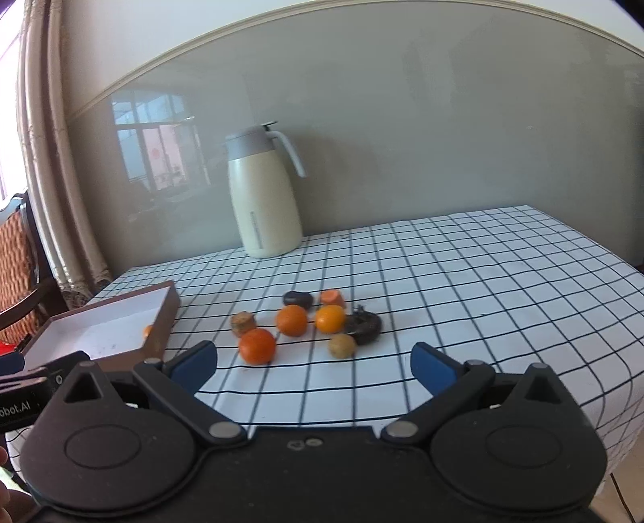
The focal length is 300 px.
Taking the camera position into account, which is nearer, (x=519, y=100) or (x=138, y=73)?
(x=519, y=100)

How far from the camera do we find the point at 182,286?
575 mm

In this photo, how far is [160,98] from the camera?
596mm

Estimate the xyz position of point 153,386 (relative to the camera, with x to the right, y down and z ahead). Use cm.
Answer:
(-4.5, 3.1, 7.1)

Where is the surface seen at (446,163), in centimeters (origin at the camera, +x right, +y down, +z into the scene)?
(29.6, -25.1, 60.7)

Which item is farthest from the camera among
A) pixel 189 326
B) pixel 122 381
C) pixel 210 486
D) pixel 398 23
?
pixel 398 23

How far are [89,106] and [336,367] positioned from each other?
97.7cm

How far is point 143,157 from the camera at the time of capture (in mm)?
663

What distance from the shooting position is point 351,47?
519mm

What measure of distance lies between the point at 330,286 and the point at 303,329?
0.123 metres

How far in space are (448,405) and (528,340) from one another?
0.864 feet

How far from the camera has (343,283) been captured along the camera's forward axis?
0.455m

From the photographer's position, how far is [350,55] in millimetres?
528

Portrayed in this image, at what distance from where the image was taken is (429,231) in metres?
0.572

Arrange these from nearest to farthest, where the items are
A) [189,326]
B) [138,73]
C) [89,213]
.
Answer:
[189,326] < [138,73] < [89,213]

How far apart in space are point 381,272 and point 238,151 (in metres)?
0.355

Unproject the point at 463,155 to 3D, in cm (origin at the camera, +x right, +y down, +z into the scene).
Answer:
(33.7, -27.3, 59.3)

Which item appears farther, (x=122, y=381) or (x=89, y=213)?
(x=89, y=213)

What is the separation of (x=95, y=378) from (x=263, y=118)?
663 mm

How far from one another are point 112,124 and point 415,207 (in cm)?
85.1

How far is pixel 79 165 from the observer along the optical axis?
26.69 inches

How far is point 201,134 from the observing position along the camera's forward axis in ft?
2.071

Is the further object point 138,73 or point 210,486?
point 138,73
